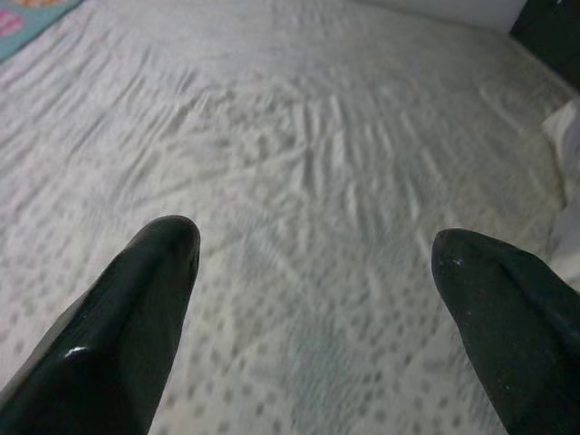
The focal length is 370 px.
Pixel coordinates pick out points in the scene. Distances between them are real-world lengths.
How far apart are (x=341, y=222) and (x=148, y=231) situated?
0.374m

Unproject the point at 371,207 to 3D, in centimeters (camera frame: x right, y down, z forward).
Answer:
(10.0, -1.6, 48.1)

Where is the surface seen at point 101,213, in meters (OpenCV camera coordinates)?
(-0.203, -0.007, 0.386)

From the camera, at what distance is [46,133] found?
457mm

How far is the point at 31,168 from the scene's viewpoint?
0.411 metres

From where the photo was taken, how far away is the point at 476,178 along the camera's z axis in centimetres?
59.2

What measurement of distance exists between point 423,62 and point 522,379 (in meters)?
1.013

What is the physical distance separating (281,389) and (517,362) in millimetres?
257

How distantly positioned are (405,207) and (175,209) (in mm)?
296

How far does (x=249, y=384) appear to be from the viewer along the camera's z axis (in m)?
0.294

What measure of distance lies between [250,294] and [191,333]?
0.213 ft

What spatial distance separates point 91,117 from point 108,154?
0.289 ft

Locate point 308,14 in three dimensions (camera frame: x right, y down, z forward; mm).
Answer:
(39, -574, 1018)

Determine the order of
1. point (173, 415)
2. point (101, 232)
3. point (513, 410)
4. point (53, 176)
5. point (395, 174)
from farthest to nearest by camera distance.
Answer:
point (395, 174)
point (53, 176)
point (101, 232)
point (173, 415)
point (513, 410)

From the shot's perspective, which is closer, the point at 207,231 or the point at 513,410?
the point at 513,410

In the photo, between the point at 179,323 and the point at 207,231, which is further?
the point at 207,231

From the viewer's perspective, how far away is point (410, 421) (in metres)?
0.297

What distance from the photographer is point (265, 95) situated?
0.636m

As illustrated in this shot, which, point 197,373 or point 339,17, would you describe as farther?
point 339,17

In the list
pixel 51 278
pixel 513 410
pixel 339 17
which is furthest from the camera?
pixel 339 17

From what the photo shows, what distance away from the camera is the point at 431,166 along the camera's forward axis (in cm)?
58.8

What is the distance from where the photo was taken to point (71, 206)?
1.262 feet

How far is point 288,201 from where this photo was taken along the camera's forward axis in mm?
456
